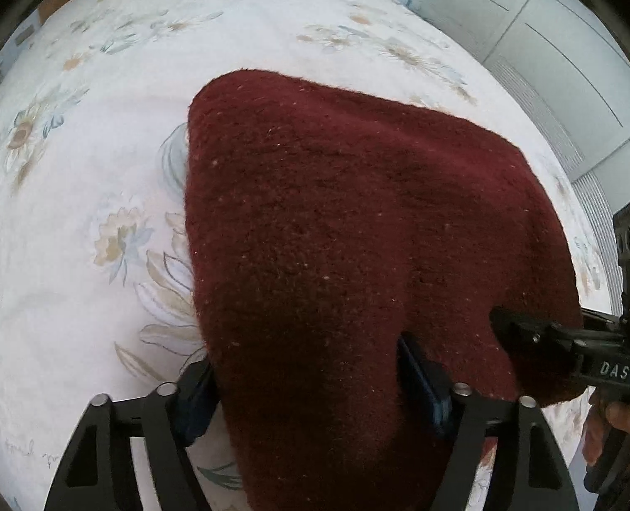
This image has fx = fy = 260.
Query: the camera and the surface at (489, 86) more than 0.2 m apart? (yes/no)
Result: yes
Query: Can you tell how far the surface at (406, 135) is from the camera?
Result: 0.140 m
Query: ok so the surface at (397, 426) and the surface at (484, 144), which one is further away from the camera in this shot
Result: the surface at (484, 144)
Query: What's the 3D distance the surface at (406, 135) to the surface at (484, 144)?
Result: 0.067 m
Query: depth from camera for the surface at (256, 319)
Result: 0.084 m
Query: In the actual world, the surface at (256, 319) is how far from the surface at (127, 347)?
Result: 0.092 m
